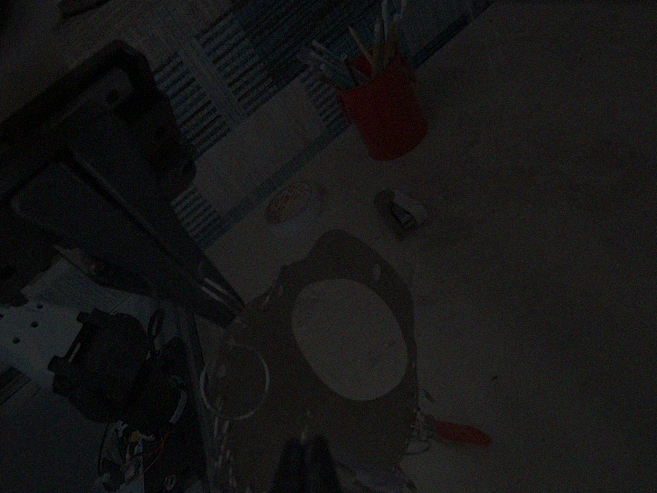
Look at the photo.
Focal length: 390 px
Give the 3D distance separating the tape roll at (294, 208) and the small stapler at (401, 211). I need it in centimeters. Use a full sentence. Taking depth into account, the tape roll at (294, 208) and the small stapler at (401, 211) are 17.3cm apart.
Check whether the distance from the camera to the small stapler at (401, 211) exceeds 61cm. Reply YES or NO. NO
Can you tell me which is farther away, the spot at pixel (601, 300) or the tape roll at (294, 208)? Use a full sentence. Of the spot at pixel (601, 300) and the tape roll at (294, 208), the one with the larger depth is the tape roll at (294, 208).
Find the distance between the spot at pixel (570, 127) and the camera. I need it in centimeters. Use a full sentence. The range from the camera to the spot at pixel (570, 127) is 44.3cm.
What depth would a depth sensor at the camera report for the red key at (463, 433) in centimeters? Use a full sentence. The z-distance from the camera to the red key at (463, 433) is 30.6cm.
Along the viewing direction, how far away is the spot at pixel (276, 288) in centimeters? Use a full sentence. The spot at pixel (276, 288) is at a depth of 14.5cm.
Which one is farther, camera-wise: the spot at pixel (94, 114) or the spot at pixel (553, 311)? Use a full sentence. Of the two, the spot at pixel (94, 114) and the spot at pixel (553, 311), the farther is the spot at pixel (553, 311).
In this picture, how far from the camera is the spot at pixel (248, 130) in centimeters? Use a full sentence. The spot at pixel (248, 130) appears at a camera distance of 68.2cm.
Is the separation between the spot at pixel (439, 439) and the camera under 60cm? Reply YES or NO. YES
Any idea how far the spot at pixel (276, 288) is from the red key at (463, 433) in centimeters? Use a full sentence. The direct distance between the spot at pixel (276, 288) and the red key at (463, 433) works out to 23.1cm.
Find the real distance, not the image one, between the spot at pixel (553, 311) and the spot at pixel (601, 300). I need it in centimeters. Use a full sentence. As the crow flies, the spot at pixel (553, 311) to the spot at pixel (601, 300) is 3.4cm.
